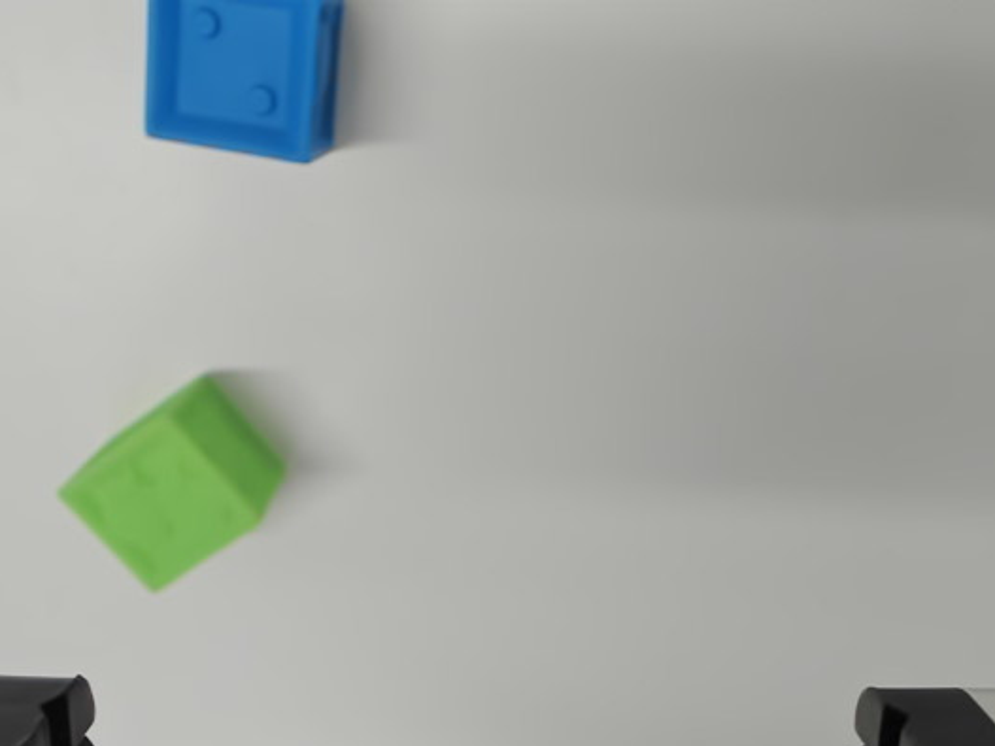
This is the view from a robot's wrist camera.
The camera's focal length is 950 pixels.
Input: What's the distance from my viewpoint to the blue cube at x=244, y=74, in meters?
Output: 0.309 m
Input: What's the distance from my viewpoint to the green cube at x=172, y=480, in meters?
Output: 0.358 m
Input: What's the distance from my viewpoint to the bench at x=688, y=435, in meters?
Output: 0.407 m
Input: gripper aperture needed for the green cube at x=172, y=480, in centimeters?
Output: 7.4 cm
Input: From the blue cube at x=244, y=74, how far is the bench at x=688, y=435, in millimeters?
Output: 221 mm
